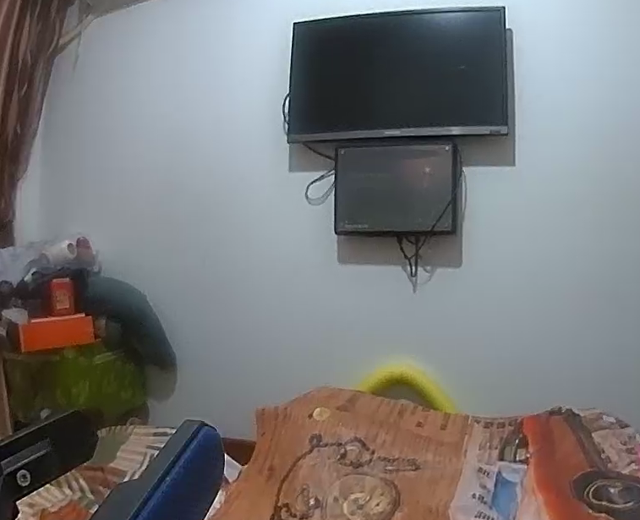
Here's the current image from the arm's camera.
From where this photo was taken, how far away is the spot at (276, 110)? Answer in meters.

approx. 1.819 meters

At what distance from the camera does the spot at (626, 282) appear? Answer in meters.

approx. 1.440 meters

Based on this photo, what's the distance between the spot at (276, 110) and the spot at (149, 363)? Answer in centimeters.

approx. 107.3 centimeters

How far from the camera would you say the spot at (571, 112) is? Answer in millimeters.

approx. 1479 millimeters

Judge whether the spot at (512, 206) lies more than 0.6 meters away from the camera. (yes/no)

yes

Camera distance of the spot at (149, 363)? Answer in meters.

approx. 1.979 meters

